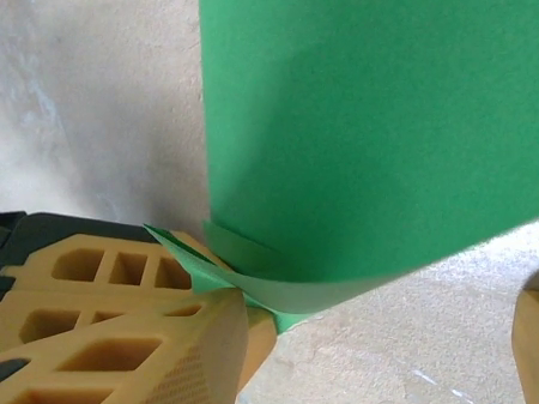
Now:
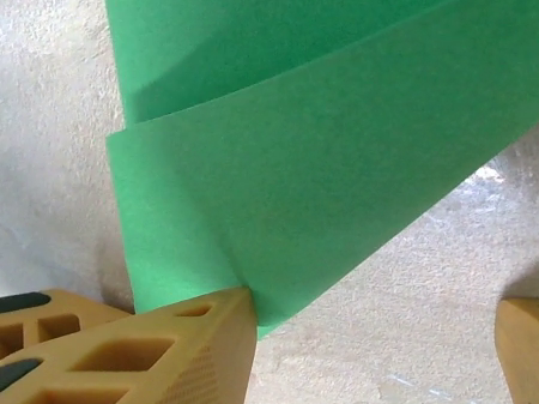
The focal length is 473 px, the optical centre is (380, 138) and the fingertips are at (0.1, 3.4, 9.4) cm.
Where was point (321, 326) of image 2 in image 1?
[354, 312]
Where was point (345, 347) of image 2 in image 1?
[375, 336]
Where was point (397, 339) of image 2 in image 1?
[422, 330]
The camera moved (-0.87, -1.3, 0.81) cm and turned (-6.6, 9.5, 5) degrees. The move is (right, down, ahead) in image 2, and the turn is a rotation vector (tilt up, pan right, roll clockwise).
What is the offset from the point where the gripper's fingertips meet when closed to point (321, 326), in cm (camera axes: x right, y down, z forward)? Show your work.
Match in image 1: (354, 312)
Lens distortion: small
Corrected for the turn = (354, 312) rotated by (6.6, -9.5, -5) degrees = (289, 260)
Disparity in y = 260 - 326 = -66 px
Pixels from centre = 260 - 138 = 122 px
Depth = (focal length * move down - pixels from centre * move ahead) / disparity = (473 * (-1.3) - 122 * 0.81) / (-66) = (-614.9 - 98.82) / (-66) = -713.72 / (-66) = 10.8 cm
Right of the camera = (x - centre x) * depth / focal length = (321 - 380) * 10.8 / 473 = -1.3 cm
Down from the camera = (y - centre y) * depth / focal length = (326 - 138) * 10.8 / 473 = 4.3 cm
Offset = (right, down, depth) - fingertips = (-1.3, 4.3, 10.8) - (0.1, 3.4, 9.4) = (-1.4, 0.9, 1.4) cm
Between the fingers? maybe
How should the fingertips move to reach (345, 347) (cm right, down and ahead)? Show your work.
Match in image 1: (375, 336)
Lens distortion: small
Corrected for the turn = (375, 336) rotated by (6.6, -9.5, -5) degrees = (312, 280)
Disparity in y = 280 - 347 = -67 px
Pixels from centre = 280 - 138 = 142 px
Depth = (focal length * move down - pixels from centre * move ahead) / disparity = (473 * (-1.3) - 142 * 0.81) / (-67) = (-614.9 - 115.02) / (-67) = -729.92 / (-67) = 10.9 cm
Right of the camera = (x - centre x) * depth / focal length = (345 - 380) * 10.9 / 473 = -0.8 cm
Down from the camera = (y - centre y) * depth / focal length = (347 - 138) * 10.9 / 473 = 4.8 cm
Offset = (right, down, depth) - fingertips = (-0.8, 4.8, 10.9) - (0.1, 3.4, 9.4) = (-0.9, 1.4, 1.5) cm
Between the fingers? no
